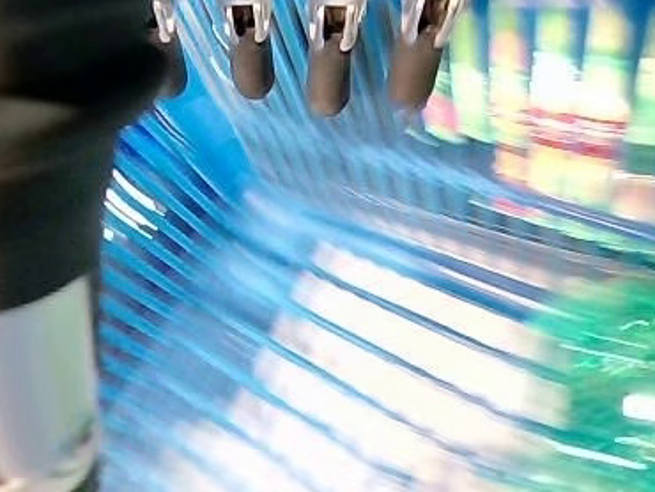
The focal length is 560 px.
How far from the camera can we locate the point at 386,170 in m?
0.29

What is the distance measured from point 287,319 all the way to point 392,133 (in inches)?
4.91

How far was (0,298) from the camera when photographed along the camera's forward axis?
0.06 meters

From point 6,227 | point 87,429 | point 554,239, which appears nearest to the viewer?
point 6,227

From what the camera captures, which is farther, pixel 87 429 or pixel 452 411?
pixel 452 411

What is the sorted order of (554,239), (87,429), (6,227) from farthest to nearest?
1. (554,239)
2. (87,429)
3. (6,227)

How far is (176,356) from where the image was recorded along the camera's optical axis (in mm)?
318

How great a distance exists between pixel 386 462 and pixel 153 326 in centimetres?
15.0

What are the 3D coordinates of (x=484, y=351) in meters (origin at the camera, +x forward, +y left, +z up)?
(0.286, -0.073, -0.050)

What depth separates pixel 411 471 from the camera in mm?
265

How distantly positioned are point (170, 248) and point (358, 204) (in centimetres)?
11.4

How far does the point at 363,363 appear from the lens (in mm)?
300

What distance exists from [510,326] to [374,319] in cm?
6.5

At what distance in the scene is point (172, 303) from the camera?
333 millimetres

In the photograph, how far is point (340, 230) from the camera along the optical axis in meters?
0.34

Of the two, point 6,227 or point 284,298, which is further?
point 284,298

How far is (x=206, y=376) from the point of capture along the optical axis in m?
0.31

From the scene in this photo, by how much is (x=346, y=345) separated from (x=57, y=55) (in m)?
0.27

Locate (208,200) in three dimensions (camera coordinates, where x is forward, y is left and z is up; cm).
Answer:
(33.8, 7.3, 2.8)

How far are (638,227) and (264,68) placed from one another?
156 millimetres

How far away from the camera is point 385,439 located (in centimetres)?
27.8

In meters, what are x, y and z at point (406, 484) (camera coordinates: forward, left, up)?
(0.263, -0.034, -0.105)

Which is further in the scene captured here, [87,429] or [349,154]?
[349,154]
